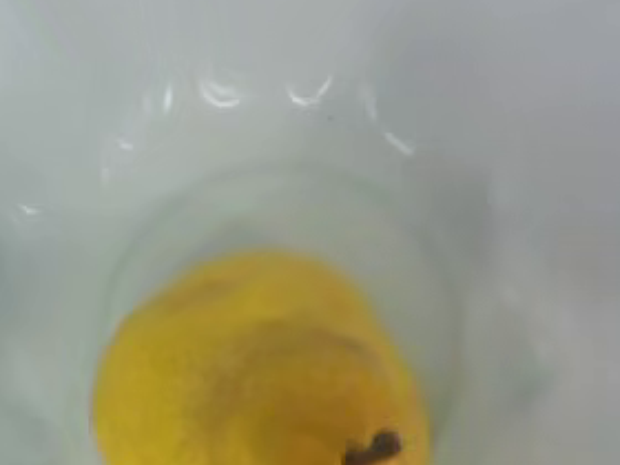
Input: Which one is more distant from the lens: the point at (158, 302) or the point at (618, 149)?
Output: point at (618, 149)
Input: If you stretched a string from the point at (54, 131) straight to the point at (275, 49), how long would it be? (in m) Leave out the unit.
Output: 0.057
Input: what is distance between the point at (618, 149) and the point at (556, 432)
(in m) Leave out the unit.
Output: 0.069
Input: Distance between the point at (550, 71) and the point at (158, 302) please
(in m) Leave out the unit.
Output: 0.108
